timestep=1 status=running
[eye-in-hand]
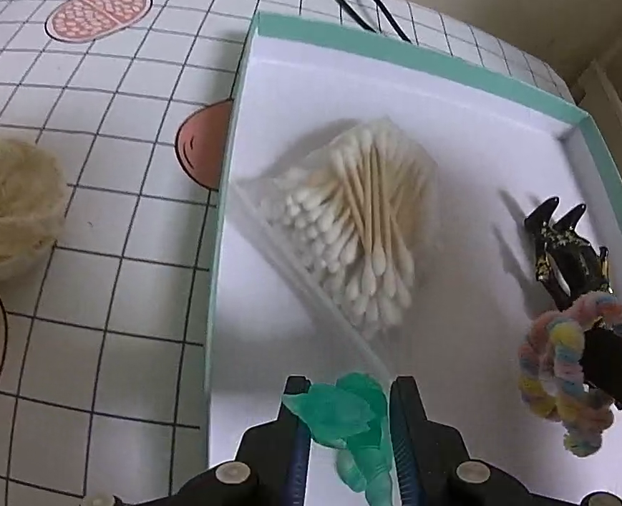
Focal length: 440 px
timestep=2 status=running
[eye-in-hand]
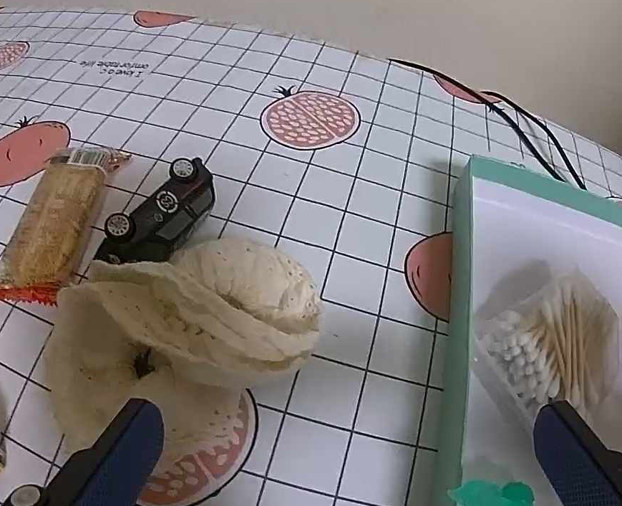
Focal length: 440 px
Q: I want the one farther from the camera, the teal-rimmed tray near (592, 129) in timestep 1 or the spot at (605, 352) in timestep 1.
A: teal-rimmed tray near (592, 129) in timestep 1
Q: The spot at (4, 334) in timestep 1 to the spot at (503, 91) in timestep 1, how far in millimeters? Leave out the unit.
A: 290
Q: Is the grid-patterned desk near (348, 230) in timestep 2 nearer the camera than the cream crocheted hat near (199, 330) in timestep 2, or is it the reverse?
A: cream crocheted hat
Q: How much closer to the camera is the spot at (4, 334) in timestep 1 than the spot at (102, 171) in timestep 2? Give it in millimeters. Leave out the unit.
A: 83
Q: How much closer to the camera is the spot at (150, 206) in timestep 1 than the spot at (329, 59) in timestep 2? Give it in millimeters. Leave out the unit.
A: 169
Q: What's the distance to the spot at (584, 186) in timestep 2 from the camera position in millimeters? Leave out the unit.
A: 280
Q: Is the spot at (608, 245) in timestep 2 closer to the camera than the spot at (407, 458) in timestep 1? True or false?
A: False
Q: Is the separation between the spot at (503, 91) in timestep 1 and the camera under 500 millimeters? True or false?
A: True
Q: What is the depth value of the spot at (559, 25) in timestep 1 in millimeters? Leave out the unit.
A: 374
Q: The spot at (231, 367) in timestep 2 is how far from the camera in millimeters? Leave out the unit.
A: 146
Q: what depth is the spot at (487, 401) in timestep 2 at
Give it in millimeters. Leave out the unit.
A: 183
